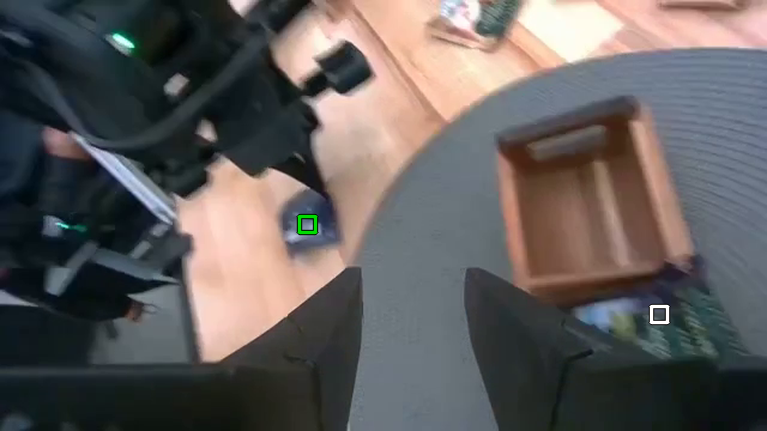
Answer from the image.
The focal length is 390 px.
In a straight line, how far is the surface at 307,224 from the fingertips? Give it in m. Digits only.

0.254

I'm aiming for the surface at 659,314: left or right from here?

right

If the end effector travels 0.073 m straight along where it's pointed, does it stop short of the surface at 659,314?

No.

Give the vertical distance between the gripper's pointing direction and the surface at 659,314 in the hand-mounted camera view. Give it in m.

down by 0.042

